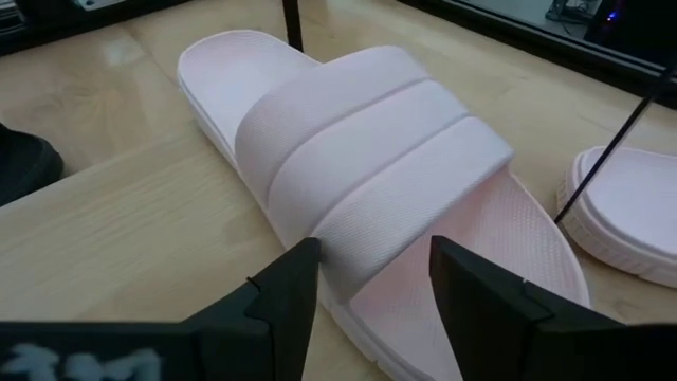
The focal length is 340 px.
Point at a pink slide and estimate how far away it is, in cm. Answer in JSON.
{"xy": [365, 158], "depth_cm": 11.7}
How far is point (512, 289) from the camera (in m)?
0.070
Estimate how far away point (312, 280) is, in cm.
9.0
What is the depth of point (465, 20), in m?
0.385
